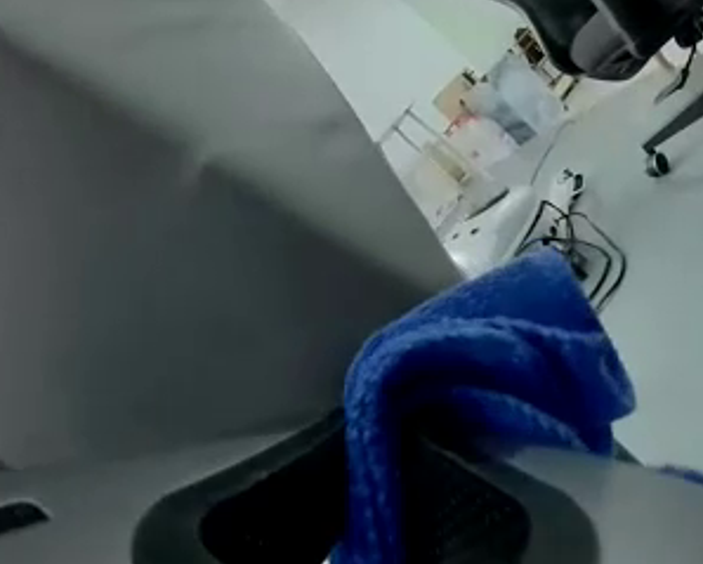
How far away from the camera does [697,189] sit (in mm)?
614

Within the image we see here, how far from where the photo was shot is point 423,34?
2976mm

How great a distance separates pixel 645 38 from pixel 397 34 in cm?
324.8

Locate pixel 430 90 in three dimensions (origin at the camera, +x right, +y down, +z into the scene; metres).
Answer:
(0.729, -1.793, 3.014)

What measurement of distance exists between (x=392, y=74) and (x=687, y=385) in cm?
329.5

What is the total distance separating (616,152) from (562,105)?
2.335m

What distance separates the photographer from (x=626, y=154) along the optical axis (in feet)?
3.218

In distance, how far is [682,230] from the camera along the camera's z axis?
1.968 ft

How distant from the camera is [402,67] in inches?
116.74

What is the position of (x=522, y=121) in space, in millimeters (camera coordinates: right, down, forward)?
(1481, -1378, 2698)

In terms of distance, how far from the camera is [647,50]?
1.285 feet

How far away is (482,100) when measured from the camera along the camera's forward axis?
280.4cm

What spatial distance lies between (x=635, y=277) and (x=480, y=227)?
16.92 inches

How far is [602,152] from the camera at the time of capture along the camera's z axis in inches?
44.87

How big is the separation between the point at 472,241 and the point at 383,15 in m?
3.141

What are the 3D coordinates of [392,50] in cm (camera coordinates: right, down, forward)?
(36.4, -217.9, 294.6)

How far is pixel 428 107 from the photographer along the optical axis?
9.898 feet

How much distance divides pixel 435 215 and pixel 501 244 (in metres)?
1.747
